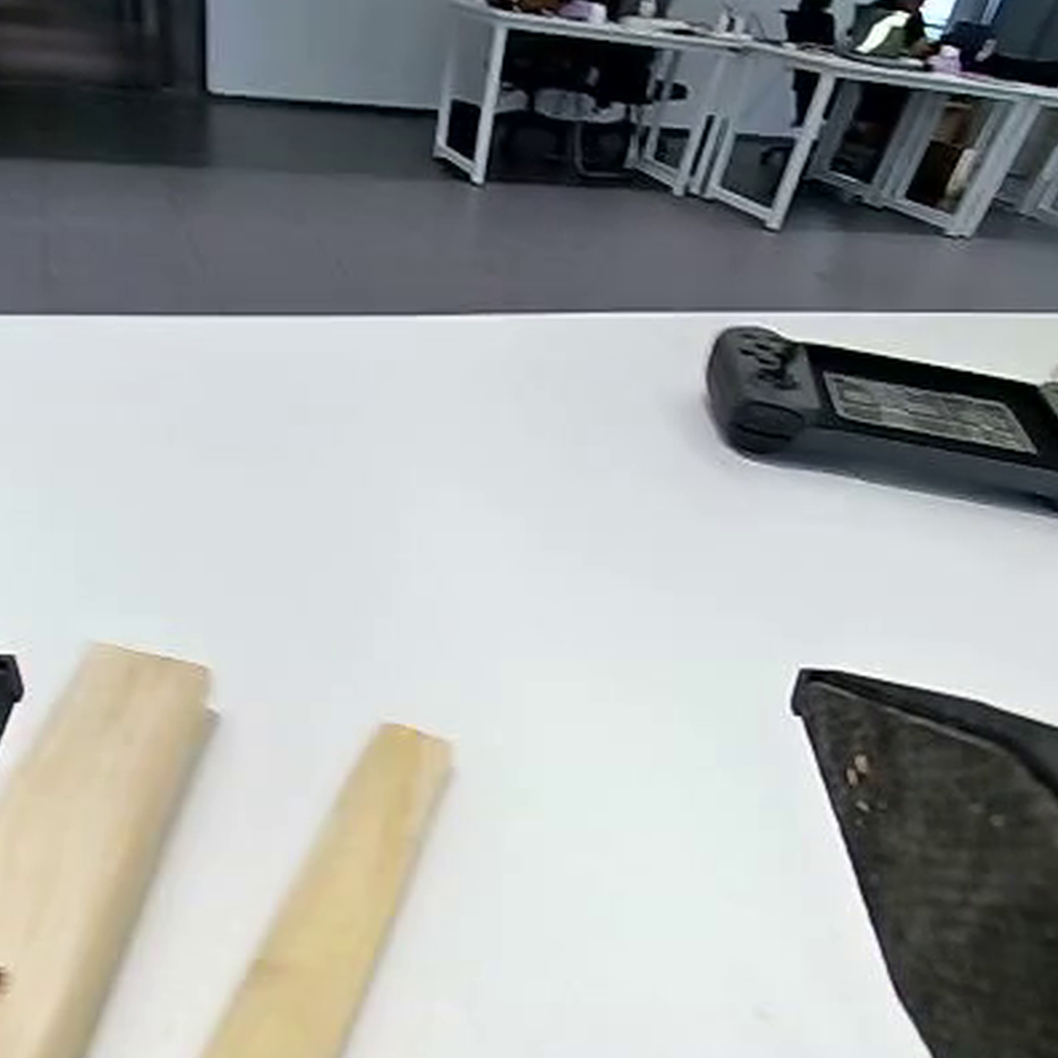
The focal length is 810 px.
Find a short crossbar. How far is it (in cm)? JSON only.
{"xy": [300, 992], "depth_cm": 17.1}
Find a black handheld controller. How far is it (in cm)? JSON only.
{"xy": [915, 420], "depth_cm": 41.2}
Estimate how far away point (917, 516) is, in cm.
38.3
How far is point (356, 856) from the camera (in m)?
0.20
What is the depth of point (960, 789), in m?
0.07
